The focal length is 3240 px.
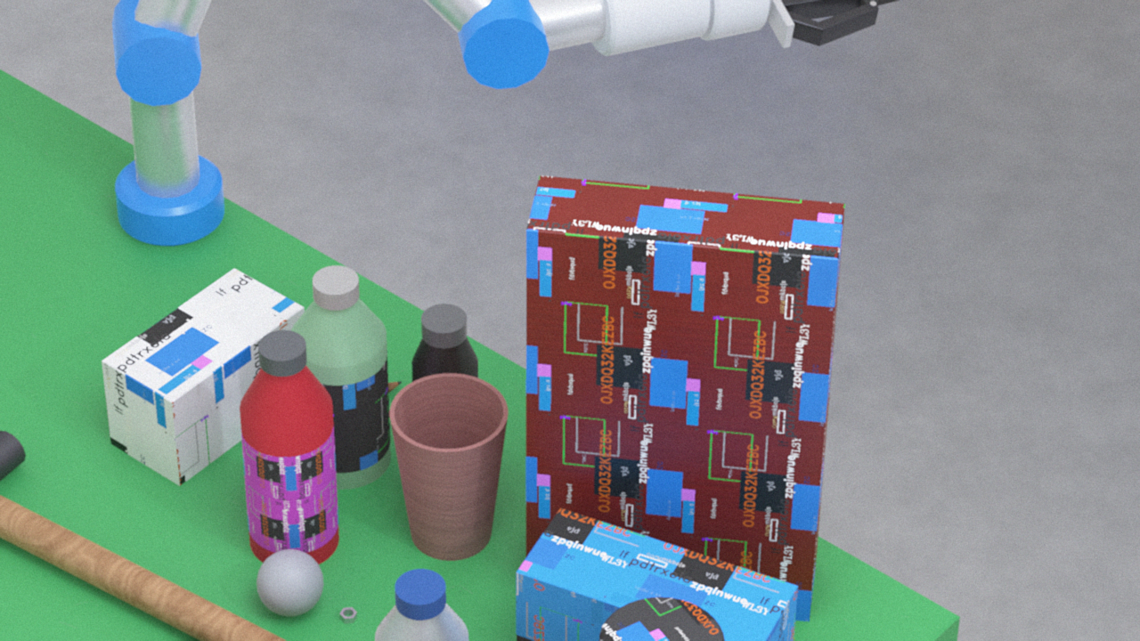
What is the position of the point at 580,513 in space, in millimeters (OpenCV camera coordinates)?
(6, 122, 2048)

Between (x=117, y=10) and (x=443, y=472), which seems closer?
(x=443, y=472)

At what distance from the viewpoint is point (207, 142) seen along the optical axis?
365.6cm

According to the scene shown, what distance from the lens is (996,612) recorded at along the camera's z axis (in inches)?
121.93

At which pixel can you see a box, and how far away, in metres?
(682, 368), 1.959 metres

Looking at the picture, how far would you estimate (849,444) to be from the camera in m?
3.28

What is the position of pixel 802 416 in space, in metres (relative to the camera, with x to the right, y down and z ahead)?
(0.142, 0.058, 1.970)

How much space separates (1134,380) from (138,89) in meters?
1.41

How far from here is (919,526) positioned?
10.457 feet

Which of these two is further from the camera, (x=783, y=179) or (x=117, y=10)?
(x=783, y=179)

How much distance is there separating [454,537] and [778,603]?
0.25 metres

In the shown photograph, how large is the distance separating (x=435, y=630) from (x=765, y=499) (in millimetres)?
239

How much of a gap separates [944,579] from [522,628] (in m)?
1.19

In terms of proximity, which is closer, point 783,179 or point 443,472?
point 443,472

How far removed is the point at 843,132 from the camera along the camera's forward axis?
368.2 centimetres

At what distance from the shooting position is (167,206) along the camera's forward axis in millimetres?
2351

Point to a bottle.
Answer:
(350, 373)

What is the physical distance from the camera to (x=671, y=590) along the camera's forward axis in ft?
6.46

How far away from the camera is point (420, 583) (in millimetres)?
1909
